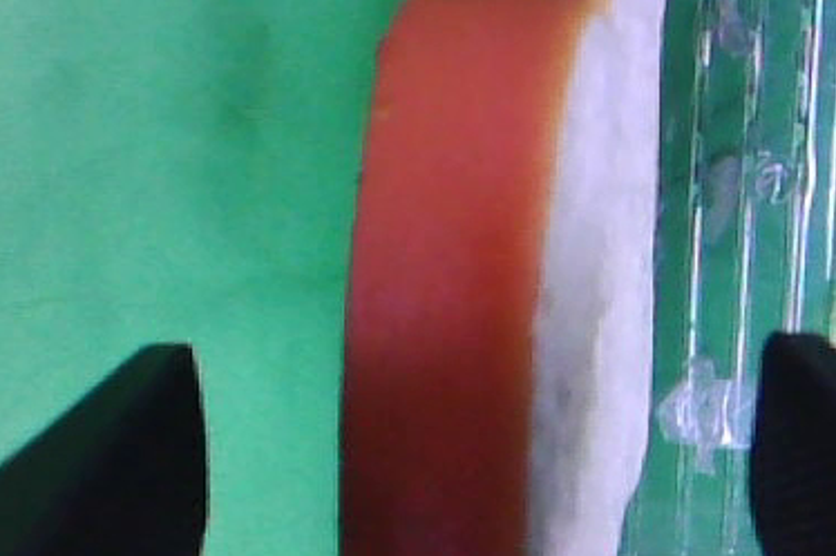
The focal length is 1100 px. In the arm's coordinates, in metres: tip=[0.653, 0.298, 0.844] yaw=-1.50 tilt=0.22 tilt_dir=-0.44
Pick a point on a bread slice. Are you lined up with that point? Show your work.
Bread slice: pixel (499, 309)
Spot straight below the gripper: (473, 417)
Error right in the image ≈ 0.000 m
Error up in the image ≈ 0.018 m
Image right, in the arm's axes = (cos(yaw), sin(yaw)) = (cos(-1.50), sin(-1.50)) = (0.071, -0.997)
Image up, in the arm's axes = (-sin(yaw), cos(yaw)) = (0.997, 0.071)
Move = error right * image right + error up * image up = 0.000 * (0.071, -0.997) + 0.018 * (0.997, 0.071) = (0.018, 0.001) m
Target = tip + move = (0.653, 0.298) + (0.018, 0.001) = (0.671, 0.299) m
Distance to move = sqrt(0.018^2 + 0.001^2) = 0.018 m
Lined up (within 0.02 m)? 0.018 < 0.02, so yes
